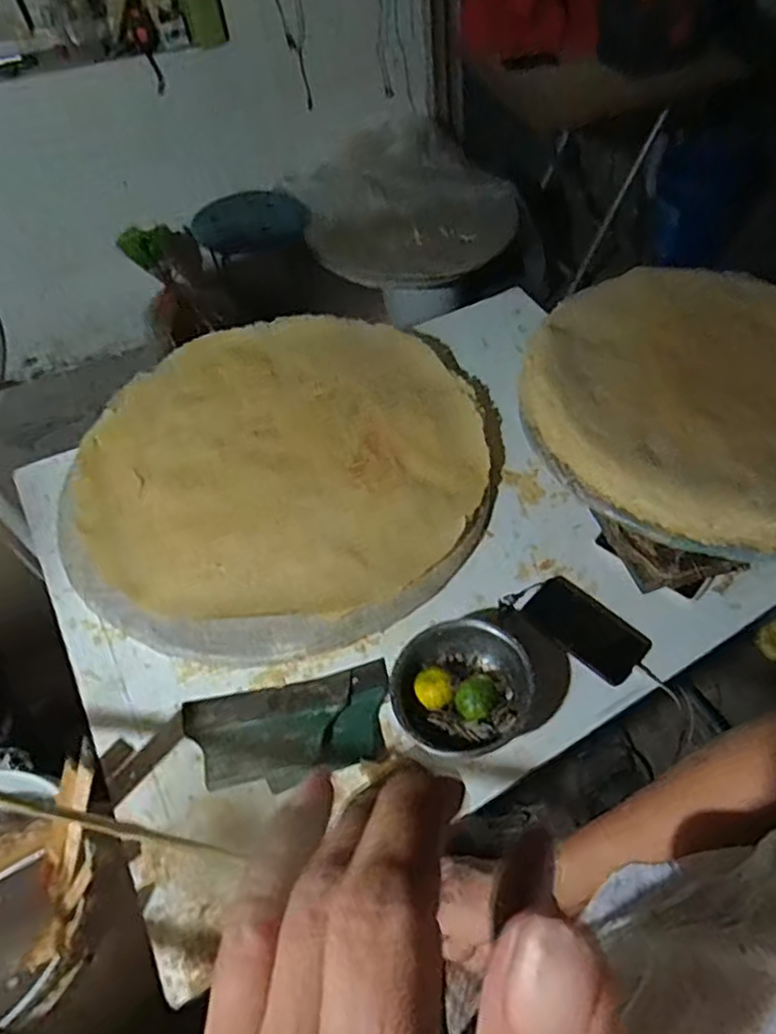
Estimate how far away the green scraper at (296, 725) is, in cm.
77.9
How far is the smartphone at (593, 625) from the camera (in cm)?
87.9
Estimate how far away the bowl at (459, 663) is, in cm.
79.2
